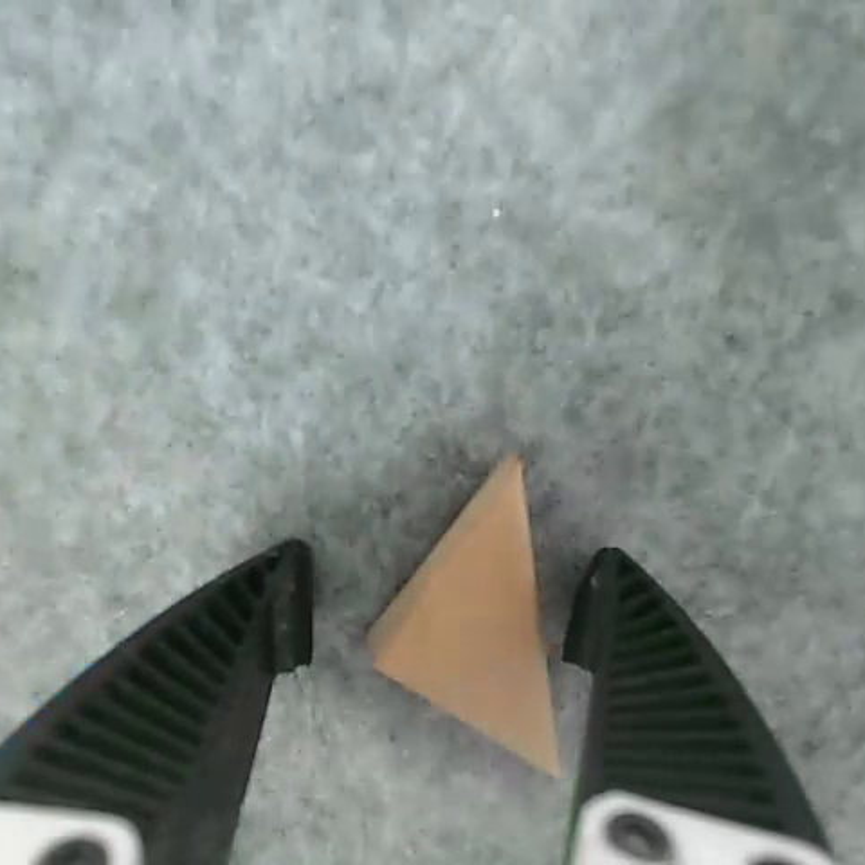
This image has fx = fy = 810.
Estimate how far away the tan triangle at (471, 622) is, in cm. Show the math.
Physical size: about 2.5 cm
Opposite edges: (368, 636), (540, 614)
Apparent size = sqrt((540 - 368)^2 + (636 - 614)^2) = 173 px
Depth = focal length * physical size / apparent size = 810 * 2.5 / 173 = 11.7 cm
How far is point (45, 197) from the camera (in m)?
0.102
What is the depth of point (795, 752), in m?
0.128
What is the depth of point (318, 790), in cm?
12.2
